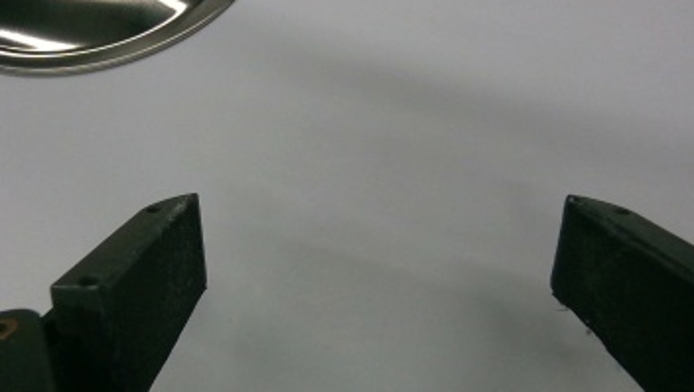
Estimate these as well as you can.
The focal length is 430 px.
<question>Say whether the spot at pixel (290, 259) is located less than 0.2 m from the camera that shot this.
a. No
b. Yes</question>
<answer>b.</answer>
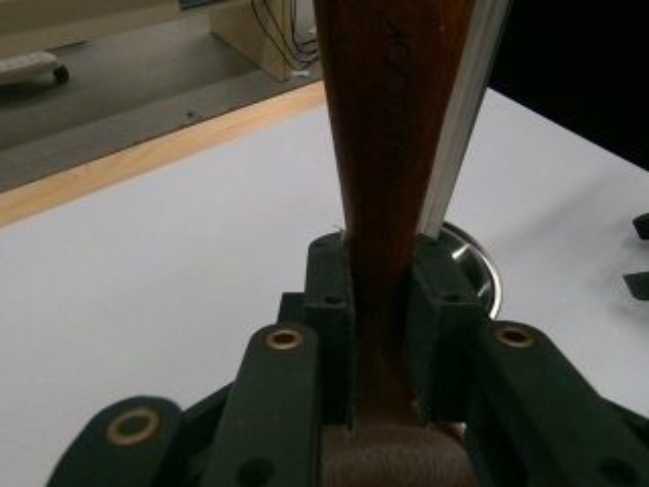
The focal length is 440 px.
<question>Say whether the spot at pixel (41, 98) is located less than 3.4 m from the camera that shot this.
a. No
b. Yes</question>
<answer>b.</answer>
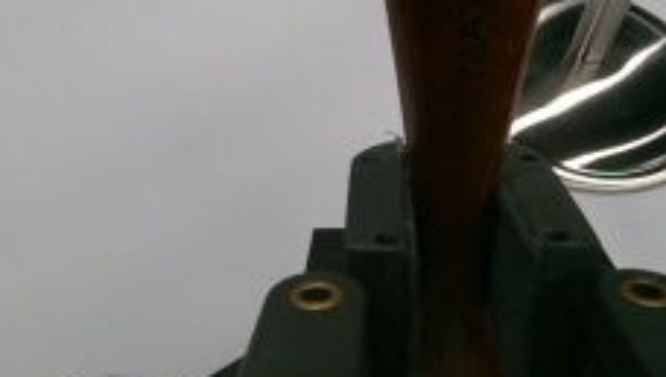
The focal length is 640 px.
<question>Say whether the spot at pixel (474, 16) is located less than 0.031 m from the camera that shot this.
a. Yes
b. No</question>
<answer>b.</answer>
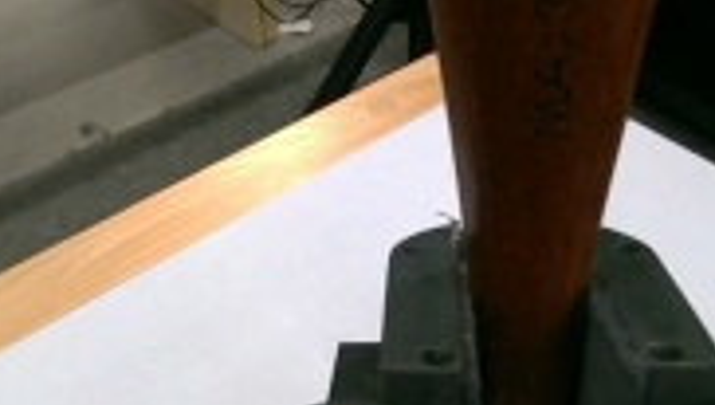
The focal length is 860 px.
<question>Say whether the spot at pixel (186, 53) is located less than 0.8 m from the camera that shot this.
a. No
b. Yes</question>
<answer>a.</answer>
